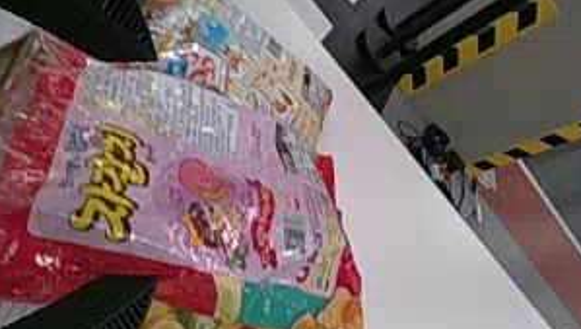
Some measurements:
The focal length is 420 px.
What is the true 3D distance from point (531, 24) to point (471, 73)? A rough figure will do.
36 centimeters
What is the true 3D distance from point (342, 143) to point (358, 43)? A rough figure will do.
177 centimeters
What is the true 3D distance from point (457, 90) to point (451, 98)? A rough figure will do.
5 centimeters
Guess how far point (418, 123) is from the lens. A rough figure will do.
227 centimeters
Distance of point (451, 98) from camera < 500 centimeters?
yes
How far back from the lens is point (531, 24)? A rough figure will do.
182 centimeters
